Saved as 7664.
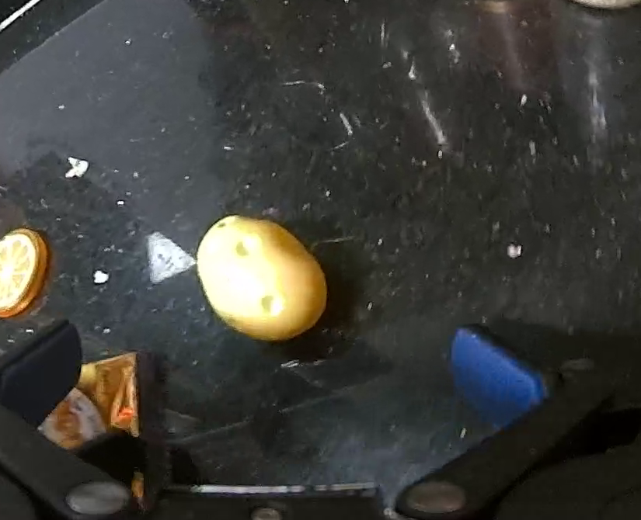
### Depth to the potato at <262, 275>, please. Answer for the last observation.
169 millimetres

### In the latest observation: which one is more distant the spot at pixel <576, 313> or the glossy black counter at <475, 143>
The glossy black counter at <475, 143>

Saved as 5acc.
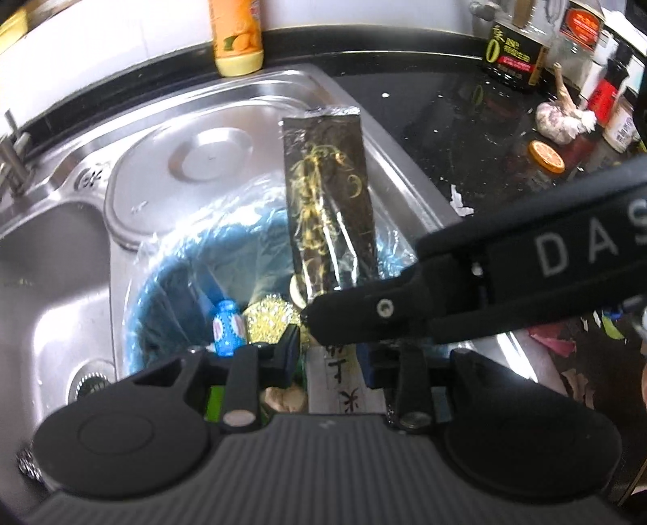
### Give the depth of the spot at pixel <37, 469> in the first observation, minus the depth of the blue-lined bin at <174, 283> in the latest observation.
-107 millimetres

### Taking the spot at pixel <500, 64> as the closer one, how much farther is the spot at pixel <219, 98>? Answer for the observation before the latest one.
52 millimetres

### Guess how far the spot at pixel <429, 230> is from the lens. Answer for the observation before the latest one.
189 millimetres

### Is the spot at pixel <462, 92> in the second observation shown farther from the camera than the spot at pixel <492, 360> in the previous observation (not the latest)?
Yes

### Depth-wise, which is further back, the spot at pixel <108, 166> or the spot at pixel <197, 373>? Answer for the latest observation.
The spot at pixel <108, 166>

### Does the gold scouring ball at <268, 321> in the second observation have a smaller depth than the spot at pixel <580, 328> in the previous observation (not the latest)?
No

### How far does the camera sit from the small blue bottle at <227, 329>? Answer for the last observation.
206 millimetres

